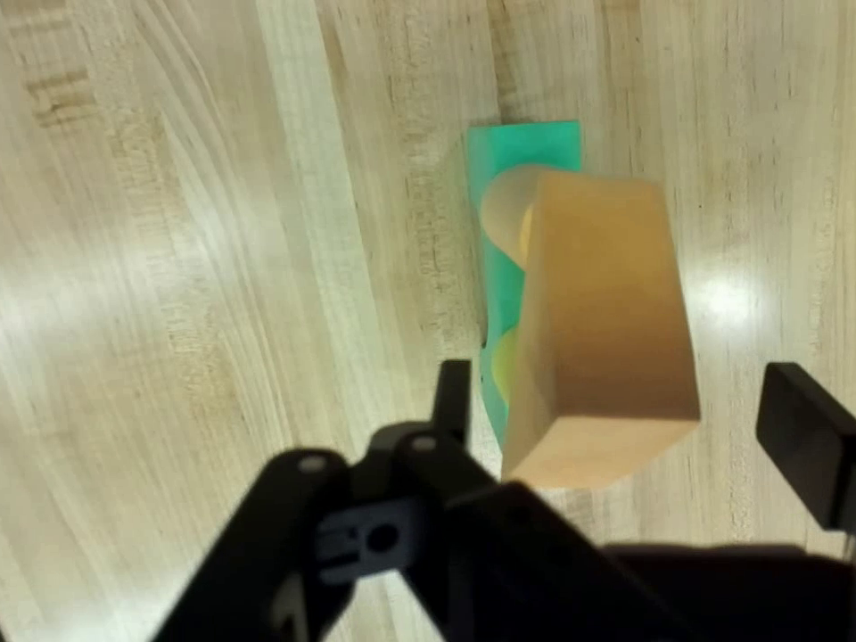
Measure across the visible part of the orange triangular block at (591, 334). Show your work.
Physical span ≈ 9.2 cm
Opposite edges: (578, 172), (604, 486)
Span in the image = sqrt((604 - 578)^2 + (486 - 172)^2) = 315 px
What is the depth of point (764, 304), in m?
0.389
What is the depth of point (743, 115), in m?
0.352
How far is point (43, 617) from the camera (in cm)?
36.2
